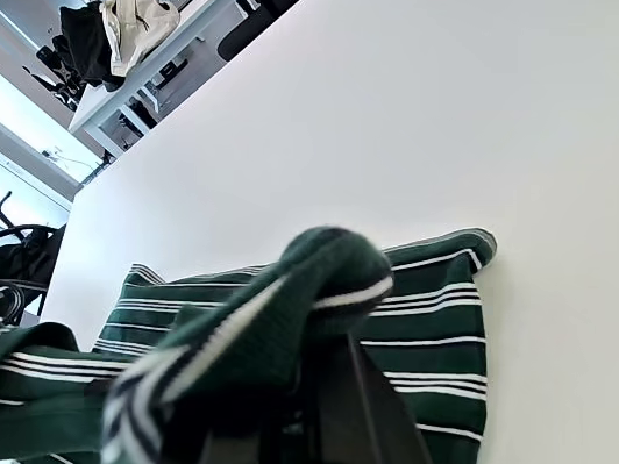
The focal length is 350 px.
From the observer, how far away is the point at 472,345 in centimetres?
14.5

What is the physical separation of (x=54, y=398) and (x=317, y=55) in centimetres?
41.0

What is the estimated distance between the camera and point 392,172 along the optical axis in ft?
0.79

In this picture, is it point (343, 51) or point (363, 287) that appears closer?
point (363, 287)

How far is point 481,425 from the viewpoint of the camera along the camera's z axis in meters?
0.13

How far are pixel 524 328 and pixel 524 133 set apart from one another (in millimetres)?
113

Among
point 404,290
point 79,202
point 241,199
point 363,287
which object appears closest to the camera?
point 363,287

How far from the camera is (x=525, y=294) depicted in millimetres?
152

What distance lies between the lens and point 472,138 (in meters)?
0.22

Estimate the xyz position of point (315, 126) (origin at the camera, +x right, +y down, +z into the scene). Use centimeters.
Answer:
(0.6, -9.6, 33.5)

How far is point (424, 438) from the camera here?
5.25 inches

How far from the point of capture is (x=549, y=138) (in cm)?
19.1

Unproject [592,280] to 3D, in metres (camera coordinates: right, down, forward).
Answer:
(0.113, 0.020, 0.142)

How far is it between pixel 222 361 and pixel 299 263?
25mm

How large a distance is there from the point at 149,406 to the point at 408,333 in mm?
124

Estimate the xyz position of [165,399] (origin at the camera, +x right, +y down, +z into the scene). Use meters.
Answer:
(-0.027, 0.032, 0.064)

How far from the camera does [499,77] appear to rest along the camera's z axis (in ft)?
0.78

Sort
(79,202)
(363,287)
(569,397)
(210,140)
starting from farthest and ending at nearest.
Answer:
(79,202) → (210,140) → (569,397) → (363,287)

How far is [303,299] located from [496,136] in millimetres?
189

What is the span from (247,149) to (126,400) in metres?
0.35

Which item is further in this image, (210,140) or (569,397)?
(210,140)

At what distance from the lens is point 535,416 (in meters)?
0.12

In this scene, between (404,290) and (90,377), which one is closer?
(90,377)
